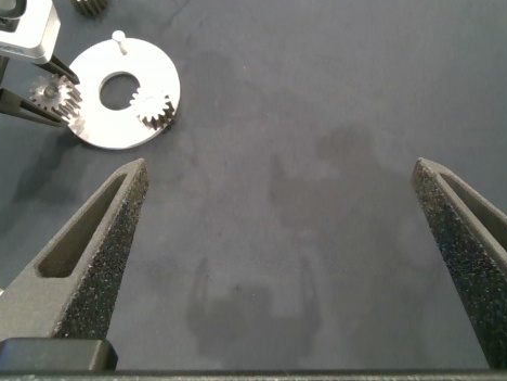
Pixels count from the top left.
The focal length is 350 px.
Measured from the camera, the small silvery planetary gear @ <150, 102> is 39.4 centimetres away.
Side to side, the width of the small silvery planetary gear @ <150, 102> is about 3.9 centimetres.
